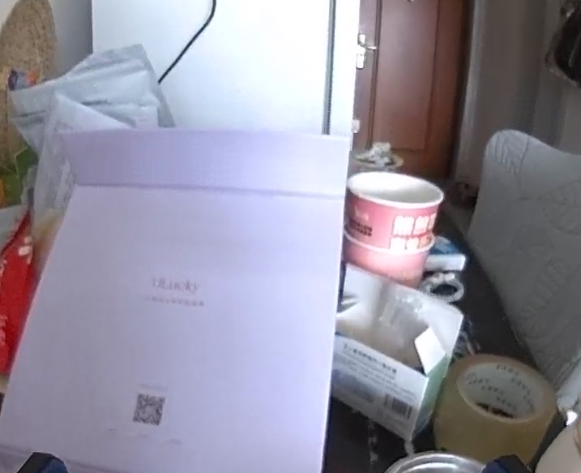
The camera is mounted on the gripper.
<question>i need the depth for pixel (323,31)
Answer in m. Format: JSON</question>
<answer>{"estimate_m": 0.866}</answer>
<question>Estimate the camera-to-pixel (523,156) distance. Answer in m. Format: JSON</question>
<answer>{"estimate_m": 0.710}</answer>
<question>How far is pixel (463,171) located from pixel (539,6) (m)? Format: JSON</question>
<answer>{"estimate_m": 1.488}</answer>
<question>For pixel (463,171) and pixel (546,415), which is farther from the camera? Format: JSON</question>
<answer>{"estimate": "pixel (463,171)"}</answer>
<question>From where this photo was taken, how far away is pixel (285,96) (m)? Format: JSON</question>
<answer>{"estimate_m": 0.913}</answer>
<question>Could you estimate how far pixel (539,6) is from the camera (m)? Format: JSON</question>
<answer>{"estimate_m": 2.485}</answer>
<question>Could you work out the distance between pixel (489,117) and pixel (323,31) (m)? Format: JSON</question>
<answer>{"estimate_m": 2.722}</answer>
